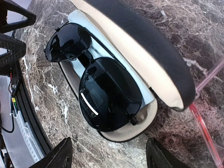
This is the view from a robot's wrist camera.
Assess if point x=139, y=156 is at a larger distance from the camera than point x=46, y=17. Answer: no
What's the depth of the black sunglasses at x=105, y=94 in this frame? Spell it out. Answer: ninety-four millimetres
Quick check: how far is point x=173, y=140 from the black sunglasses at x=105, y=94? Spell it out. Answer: seventy-eight millimetres
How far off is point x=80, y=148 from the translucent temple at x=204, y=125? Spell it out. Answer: one hundred fifty-three millimetres
